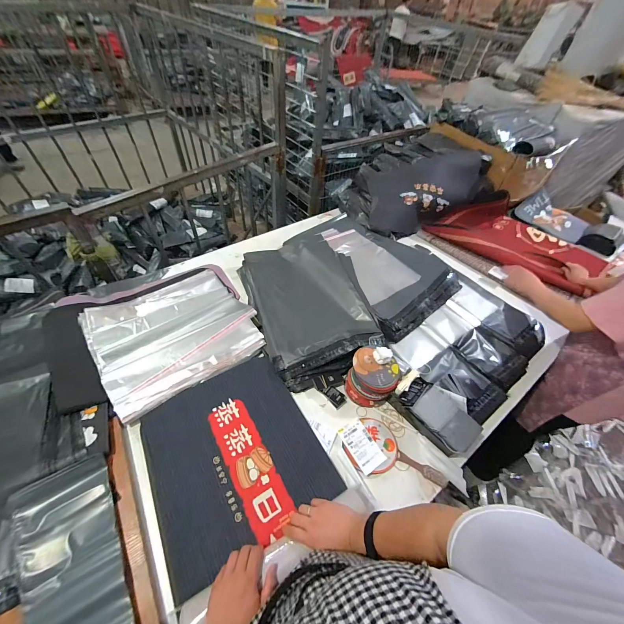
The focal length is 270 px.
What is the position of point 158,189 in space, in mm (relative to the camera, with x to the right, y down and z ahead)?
(-1184, -944, 2115)

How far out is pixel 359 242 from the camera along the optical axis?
4.360ft

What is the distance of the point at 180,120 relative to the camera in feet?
6.931

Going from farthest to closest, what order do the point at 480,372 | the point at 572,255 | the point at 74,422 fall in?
the point at 572,255 > the point at 480,372 > the point at 74,422

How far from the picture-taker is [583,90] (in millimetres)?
1555

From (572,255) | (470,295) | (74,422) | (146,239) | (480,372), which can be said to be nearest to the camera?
(74,422)

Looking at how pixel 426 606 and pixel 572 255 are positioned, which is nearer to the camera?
pixel 426 606

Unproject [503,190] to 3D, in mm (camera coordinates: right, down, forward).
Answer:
(1045, -664, 1497)

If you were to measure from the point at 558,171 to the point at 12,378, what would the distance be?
9.052 ft

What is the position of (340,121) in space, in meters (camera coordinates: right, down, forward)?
(0.225, -1.525, 2.189)

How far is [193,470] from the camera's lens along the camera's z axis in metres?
0.710

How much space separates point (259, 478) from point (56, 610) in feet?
1.368

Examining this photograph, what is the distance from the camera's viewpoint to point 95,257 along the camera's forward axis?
107.3 cm

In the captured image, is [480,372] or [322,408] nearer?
[322,408]

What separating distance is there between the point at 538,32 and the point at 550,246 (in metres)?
1.522

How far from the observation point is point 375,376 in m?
0.809

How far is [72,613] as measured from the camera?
515mm

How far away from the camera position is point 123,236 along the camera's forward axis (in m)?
1.844

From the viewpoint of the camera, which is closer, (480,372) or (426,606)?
(426,606)

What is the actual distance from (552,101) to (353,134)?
1.174 meters

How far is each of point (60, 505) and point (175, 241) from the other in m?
1.613

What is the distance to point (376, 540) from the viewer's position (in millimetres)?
480

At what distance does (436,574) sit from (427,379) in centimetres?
70.5
